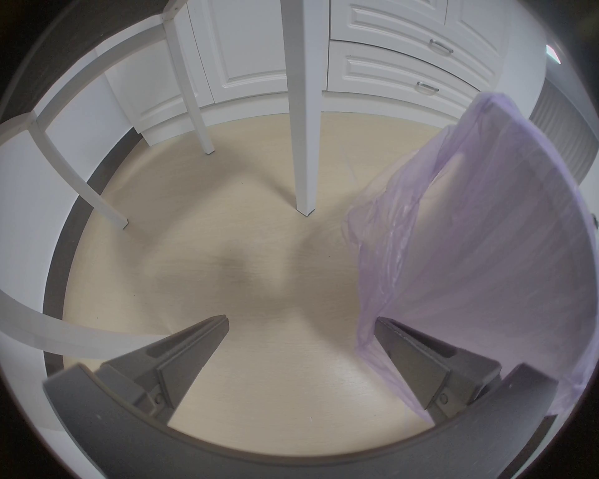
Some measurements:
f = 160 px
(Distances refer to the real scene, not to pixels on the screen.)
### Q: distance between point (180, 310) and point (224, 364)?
about 11.4cm

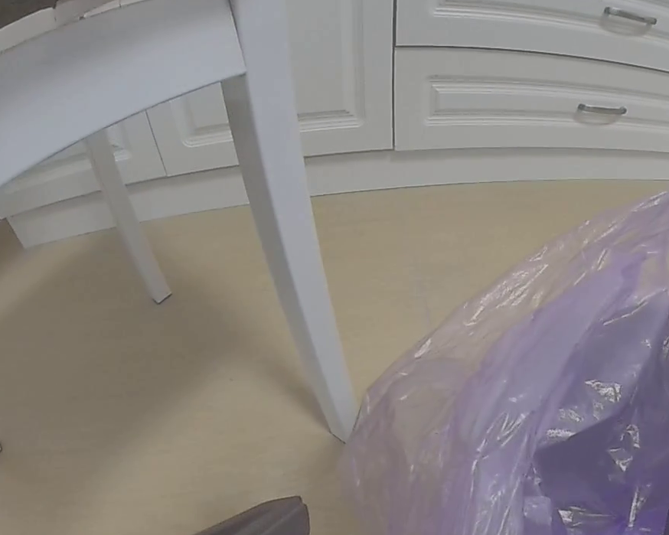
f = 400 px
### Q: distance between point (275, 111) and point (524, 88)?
about 59.4cm

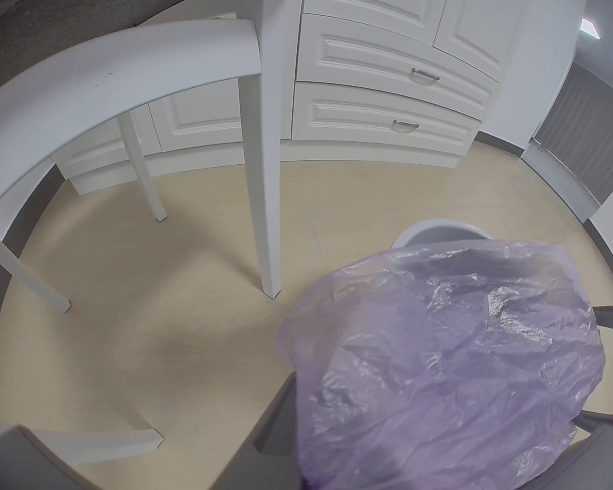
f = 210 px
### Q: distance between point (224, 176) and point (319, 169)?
about 31.0cm

